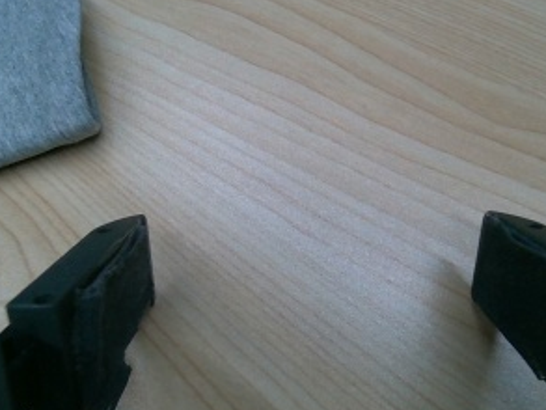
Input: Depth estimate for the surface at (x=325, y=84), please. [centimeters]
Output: 13.7cm
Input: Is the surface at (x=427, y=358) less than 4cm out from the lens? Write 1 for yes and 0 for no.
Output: 0
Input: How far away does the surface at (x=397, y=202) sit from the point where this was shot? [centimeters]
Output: 11.5cm
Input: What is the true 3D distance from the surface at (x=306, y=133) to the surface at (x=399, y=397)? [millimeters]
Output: 78mm
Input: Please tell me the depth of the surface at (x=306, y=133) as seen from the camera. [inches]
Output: 5.0in
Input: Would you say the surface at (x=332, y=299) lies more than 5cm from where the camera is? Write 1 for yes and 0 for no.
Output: 1
